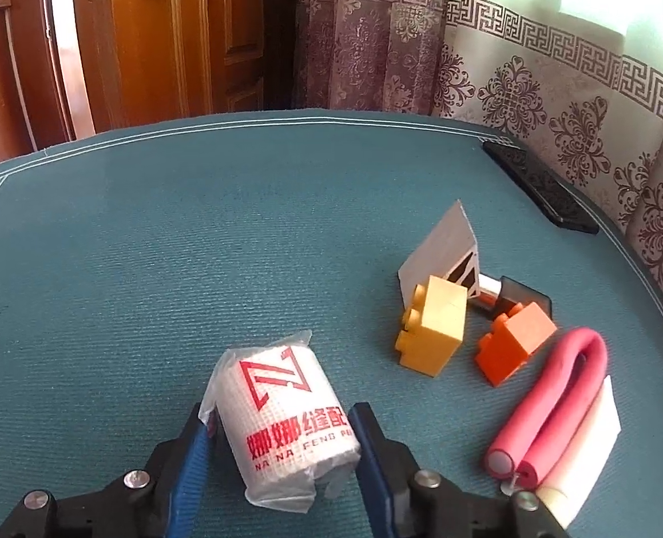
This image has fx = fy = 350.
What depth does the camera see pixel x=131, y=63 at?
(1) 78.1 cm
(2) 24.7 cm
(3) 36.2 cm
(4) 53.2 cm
3
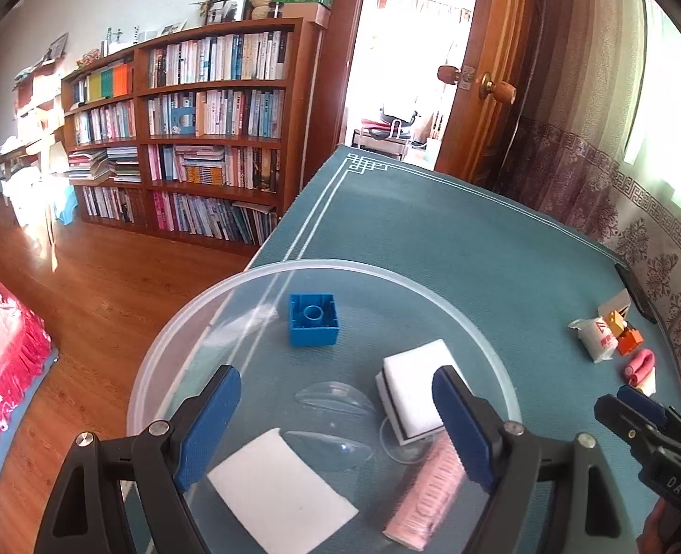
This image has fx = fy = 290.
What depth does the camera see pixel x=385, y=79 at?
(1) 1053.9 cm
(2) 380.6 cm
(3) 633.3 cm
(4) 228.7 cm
4
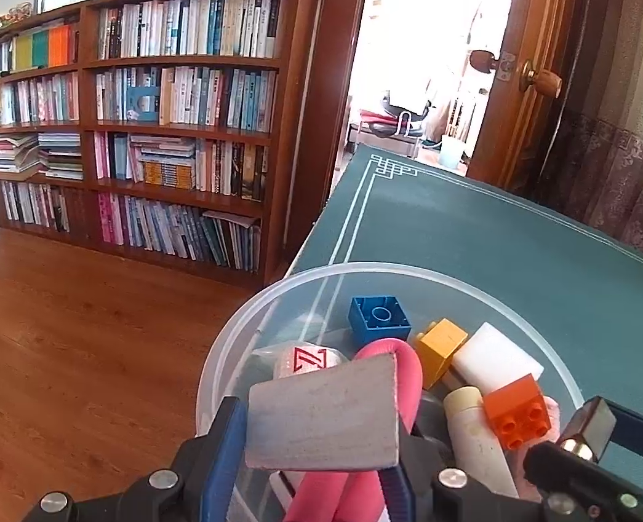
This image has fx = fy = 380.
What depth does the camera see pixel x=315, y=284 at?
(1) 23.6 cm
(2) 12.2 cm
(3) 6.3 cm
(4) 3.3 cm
1
